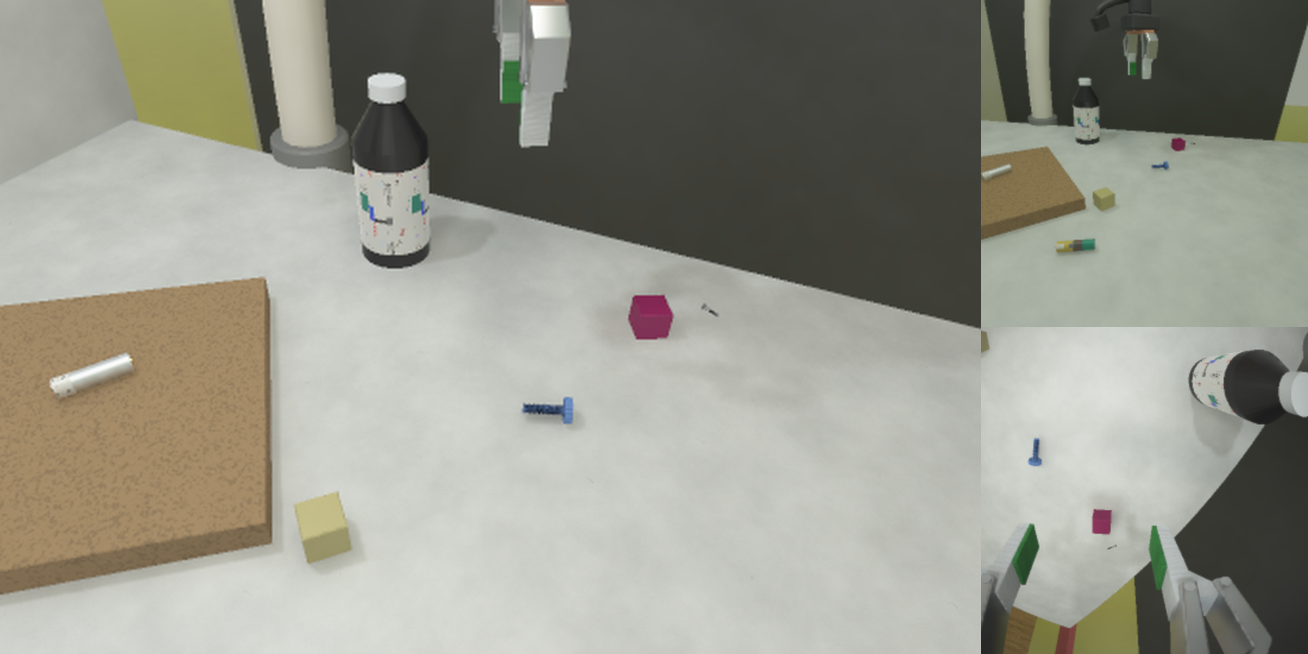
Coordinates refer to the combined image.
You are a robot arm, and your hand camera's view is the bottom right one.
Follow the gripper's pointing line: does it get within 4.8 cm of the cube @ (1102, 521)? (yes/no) no
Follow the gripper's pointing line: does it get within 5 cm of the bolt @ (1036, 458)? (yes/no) no
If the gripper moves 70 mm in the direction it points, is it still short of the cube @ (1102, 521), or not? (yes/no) yes
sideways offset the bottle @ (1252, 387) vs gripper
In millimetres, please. Maybe 114 mm right.
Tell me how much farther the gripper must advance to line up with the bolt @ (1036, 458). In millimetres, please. Something like 178 mm.
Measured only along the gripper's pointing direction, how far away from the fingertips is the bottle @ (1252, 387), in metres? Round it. That'd be 0.05 m.
